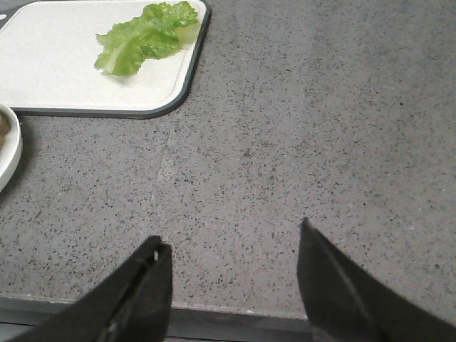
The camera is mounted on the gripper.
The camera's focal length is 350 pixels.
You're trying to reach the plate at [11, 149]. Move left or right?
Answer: left
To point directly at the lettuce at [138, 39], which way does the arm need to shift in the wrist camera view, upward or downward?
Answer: up
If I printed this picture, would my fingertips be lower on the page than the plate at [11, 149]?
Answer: yes
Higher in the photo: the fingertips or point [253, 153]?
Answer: point [253, 153]
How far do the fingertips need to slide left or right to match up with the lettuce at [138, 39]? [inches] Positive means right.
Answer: -4.5
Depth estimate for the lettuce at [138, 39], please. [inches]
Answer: 17.4
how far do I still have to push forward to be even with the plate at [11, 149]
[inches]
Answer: 9.5
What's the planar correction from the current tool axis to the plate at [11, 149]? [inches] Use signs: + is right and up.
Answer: -8.7, -1.7
